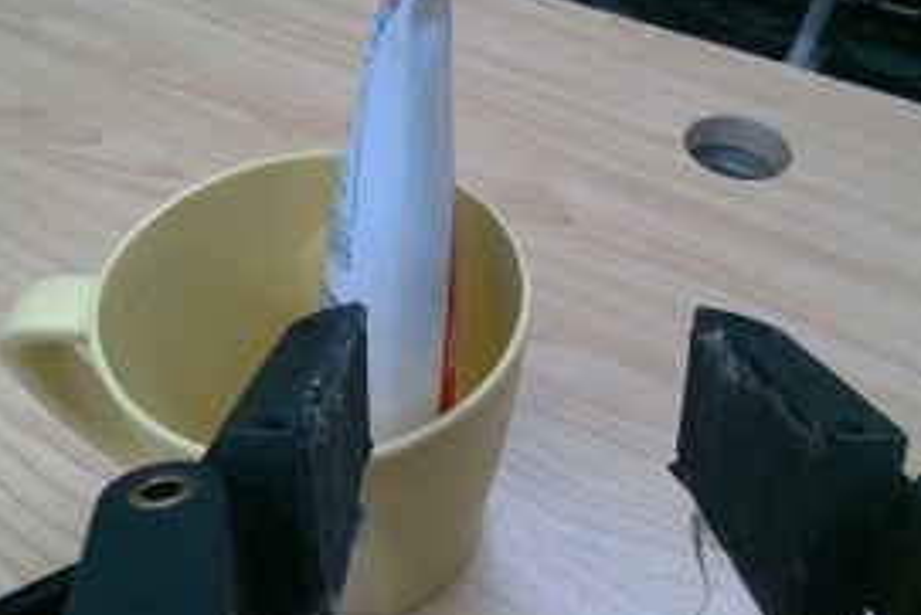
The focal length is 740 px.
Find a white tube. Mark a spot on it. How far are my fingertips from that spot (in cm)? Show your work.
Where the fingertips would meet: pixel (526, 382), depth ≈ 11.2 cm
White tube: pixel (406, 188), depth ≈ 12.8 cm
Forward = object depth - fingertip depth = 12.8 - 11.2 = 1.6 cm
Right of the fingertips ≈ -1.9 cm
Down from the fingertips ≈ -3.3 cm
Total distance = √(forward² + right² + down²) = √(1.6² + (-1.9)² + (-3.3)²) = 4.1 cm
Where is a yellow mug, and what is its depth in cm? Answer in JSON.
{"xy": [212, 304], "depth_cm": 18.1}
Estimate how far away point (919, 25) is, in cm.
168.4
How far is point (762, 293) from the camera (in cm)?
28.6
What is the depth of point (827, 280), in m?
0.291
